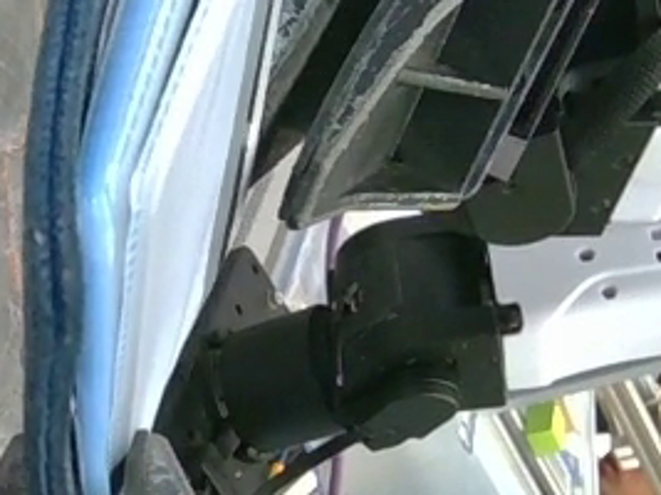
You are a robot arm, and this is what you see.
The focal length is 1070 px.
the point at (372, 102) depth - 17 cm
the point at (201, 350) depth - 53 cm
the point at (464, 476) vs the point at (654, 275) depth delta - 37 cm
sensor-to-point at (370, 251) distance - 49 cm
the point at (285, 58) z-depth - 18 cm
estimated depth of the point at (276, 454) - 53 cm
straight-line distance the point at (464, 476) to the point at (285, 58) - 68 cm
